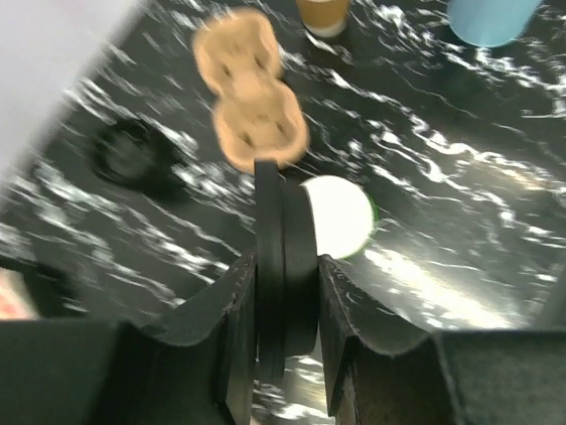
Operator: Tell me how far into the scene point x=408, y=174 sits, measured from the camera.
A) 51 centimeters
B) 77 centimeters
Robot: A
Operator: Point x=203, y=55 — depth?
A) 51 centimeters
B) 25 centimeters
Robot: A
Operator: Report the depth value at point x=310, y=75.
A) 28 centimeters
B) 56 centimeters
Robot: B
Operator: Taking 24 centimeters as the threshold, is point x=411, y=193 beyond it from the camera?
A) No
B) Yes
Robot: B
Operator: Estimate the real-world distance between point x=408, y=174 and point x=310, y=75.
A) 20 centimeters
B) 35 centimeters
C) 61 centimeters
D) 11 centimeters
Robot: A
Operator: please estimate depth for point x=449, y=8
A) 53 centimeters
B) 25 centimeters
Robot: A
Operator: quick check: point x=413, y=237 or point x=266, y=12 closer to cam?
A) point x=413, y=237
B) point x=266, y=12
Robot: A
